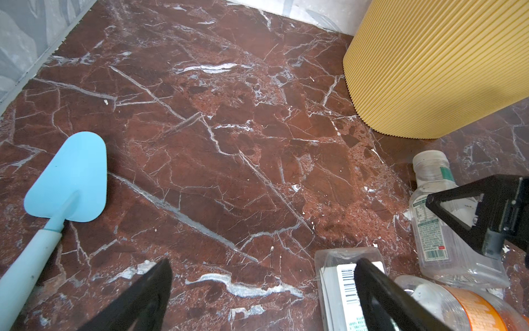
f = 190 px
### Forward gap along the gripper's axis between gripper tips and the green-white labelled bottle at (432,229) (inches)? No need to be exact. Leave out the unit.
4

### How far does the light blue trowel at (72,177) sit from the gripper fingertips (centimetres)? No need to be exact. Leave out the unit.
23

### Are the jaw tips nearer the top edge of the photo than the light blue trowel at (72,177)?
no

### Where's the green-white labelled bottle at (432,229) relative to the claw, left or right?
right

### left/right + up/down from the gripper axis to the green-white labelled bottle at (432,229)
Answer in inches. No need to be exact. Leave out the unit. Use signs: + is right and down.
8, 3

